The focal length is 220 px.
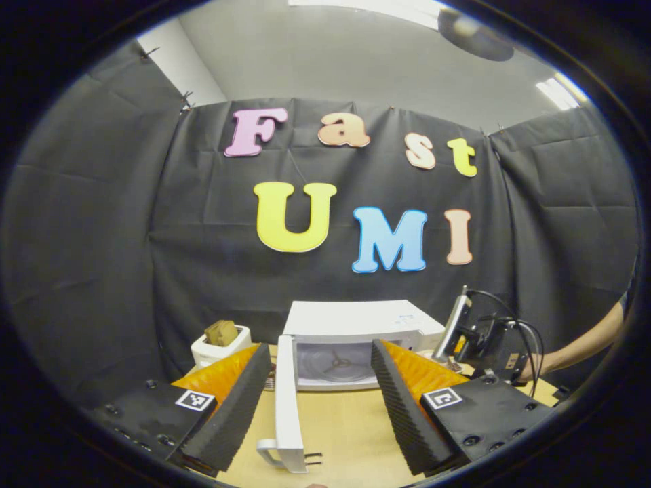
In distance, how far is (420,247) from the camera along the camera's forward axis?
0.954m

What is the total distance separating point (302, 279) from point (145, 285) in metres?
0.674

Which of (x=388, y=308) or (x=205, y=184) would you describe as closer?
(x=388, y=308)

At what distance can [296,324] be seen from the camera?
0.517 m

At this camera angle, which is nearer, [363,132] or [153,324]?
[153,324]

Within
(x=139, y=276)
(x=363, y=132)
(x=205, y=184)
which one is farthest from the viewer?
(x=363, y=132)

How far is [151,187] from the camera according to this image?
2.182 feet

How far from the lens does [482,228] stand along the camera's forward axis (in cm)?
98.0

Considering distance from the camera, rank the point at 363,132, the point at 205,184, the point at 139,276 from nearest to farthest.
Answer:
the point at 139,276 → the point at 205,184 → the point at 363,132

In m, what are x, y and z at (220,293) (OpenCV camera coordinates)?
(-0.427, 0.227, 0.791)

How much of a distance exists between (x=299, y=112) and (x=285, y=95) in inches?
14.41

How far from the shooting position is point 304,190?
89.5 centimetres

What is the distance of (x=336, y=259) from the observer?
90.5cm

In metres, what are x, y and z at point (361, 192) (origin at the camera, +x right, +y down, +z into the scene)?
(0.163, -0.261, 0.939)

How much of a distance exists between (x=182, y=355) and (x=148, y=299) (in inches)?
13.98

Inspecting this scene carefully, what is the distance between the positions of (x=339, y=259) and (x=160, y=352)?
3.203 ft

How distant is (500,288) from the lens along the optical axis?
0.888m

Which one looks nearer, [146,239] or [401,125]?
[146,239]

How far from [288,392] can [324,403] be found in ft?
1.111

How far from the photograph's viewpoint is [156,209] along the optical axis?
73.1cm

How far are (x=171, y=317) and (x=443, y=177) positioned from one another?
1.540 meters

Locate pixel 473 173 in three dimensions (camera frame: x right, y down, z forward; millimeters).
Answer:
(884, -484, 1006)

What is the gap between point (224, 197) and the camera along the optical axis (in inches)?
32.36
